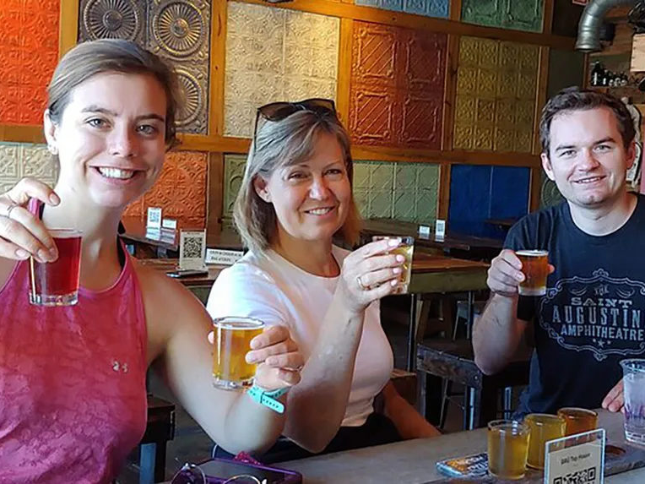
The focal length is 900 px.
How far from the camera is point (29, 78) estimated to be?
258 inches

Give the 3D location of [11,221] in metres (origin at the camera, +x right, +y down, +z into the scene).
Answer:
(-0.45, -0.03, 1.29)

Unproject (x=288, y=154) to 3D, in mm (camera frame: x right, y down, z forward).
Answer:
(-86, -217, 2239)

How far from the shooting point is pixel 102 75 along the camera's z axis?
1.68 metres

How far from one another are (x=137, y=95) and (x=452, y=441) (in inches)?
37.2

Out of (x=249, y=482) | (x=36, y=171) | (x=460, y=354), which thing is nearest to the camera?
(x=249, y=482)

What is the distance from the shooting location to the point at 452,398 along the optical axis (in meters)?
5.31

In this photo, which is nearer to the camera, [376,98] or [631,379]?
[631,379]

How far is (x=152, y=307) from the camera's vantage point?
1.87 m

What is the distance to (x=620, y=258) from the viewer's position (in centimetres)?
266

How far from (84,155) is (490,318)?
1.46m

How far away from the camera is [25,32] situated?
255 inches

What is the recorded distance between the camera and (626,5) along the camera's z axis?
7.76m

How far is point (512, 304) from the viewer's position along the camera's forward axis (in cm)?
260

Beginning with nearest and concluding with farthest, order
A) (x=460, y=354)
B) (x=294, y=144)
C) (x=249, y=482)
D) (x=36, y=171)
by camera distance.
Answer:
(x=249, y=482) < (x=294, y=144) < (x=460, y=354) < (x=36, y=171)

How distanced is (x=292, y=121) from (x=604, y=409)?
105 cm

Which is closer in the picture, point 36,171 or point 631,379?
point 631,379

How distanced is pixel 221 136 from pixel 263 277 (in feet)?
17.7

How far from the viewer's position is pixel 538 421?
170 cm

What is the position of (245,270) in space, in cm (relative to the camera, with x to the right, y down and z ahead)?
(-19, 7, 221)

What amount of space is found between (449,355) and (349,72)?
5057mm

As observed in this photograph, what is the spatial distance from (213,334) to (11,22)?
554 centimetres

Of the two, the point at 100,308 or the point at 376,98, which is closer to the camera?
the point at 100,308
